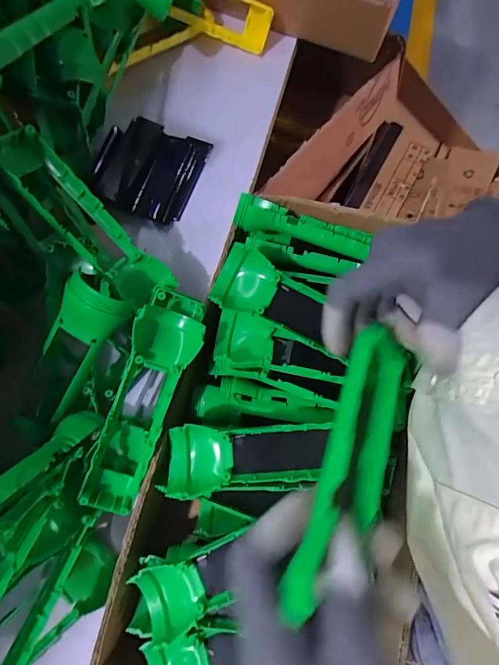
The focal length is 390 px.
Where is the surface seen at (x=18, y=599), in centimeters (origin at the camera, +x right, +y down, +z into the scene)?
(-18.5, 21.4, 31.3)

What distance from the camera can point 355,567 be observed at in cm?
18.5

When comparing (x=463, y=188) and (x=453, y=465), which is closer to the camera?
(x=453, y=465)

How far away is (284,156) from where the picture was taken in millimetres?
563

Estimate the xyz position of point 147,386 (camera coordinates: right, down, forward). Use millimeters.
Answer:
(-96, 50, 365)

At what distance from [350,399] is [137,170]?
0.298m

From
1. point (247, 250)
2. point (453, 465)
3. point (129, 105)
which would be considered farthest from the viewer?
point (129, 105)

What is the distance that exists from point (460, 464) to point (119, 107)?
16.87 inches

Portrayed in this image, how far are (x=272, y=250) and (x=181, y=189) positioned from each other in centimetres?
11.9

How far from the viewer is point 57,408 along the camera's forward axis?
0.329 meters

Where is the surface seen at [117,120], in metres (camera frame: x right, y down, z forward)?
(-0.133, -0.213, 0.393)

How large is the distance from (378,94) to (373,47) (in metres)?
0.116

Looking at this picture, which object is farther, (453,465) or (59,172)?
(59,172)

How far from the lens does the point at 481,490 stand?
0.629ft

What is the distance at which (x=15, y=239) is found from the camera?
315 mm

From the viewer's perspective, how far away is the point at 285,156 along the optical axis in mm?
563

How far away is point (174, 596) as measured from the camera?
298 millimetres

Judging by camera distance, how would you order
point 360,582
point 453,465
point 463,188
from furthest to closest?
point 463,188, point 453,465, point 360,582

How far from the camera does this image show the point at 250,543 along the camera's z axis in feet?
0.626

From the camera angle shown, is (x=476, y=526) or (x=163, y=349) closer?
(x=476, y=526)

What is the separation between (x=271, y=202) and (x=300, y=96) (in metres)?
0.359

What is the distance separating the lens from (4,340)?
35.6cm

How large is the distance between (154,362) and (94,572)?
0.192 metres
